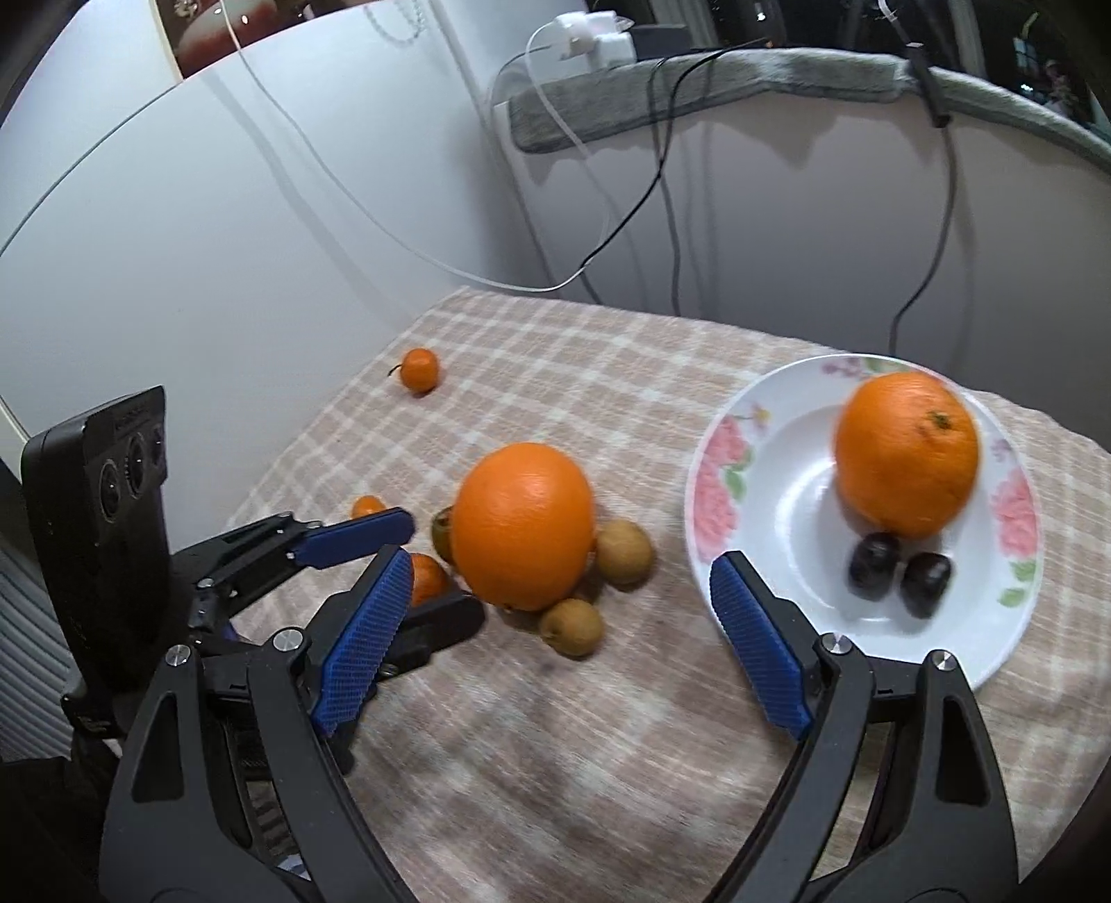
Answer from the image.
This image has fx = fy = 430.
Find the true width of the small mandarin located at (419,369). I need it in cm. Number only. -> 3.8
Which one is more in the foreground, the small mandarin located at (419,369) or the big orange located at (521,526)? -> big orange
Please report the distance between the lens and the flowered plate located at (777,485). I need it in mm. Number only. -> 184
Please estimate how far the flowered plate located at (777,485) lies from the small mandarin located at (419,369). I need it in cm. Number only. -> 27.8
